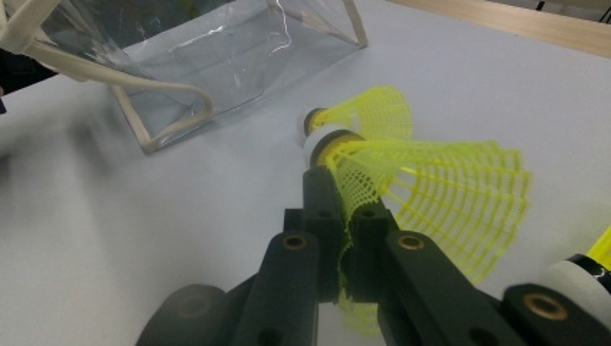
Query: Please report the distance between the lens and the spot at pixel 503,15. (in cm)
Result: 37.0
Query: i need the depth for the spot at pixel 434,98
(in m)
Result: 0.257
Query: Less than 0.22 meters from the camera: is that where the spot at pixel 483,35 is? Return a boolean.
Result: false
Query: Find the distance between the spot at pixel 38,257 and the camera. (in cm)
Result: 21.8
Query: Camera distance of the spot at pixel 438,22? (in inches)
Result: 13.4
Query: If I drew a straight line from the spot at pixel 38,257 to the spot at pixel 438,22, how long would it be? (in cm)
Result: 42.0
